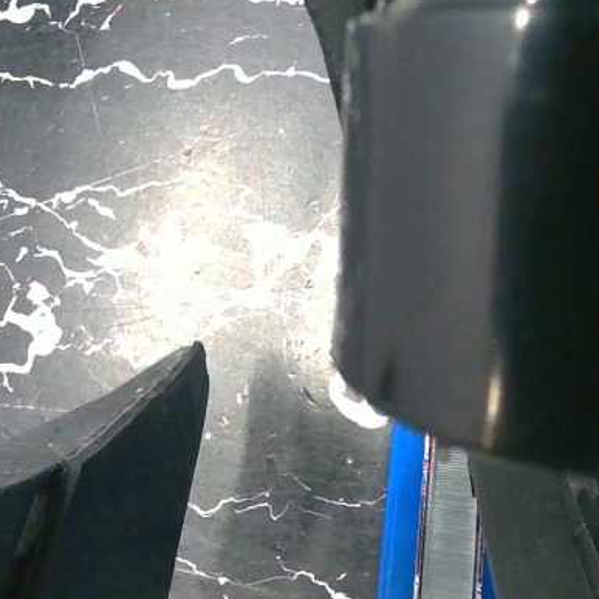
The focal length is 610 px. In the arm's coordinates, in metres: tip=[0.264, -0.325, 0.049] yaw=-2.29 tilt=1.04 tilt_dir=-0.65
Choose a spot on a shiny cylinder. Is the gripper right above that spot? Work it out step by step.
Shiny cylinder: at (590, 109)
Spot straight below the gripper: (347, 373)
Error right in the image ≈ 0.034 m
Error up in the image ≈ 0.013 m
Image right, in the arm's axes = (cos(yaw), sin(yaw)) = (cos(-2.29), sin(-2.29)) = (-0.659, -0.752)
Image up, in the arm's axes = (-sin(yaw), cos(yaw)) = (0.752, -0.659)
Move = error right × image right + error up × image up = 0.034 × (-0.659, -0.752) + 0.013 × (0.752, -0.659) = (-0.013, -0.034) m
Goal = tip + move = (0.264, -0.325) + (-0.013, -0.034) = (0.251, -0.359) m
Length of the move = √((-0.013)² + (-0.034)²) = 0.036 m
Lined up (within 0.02 m)? 0.036 ≥ 0.02, so no
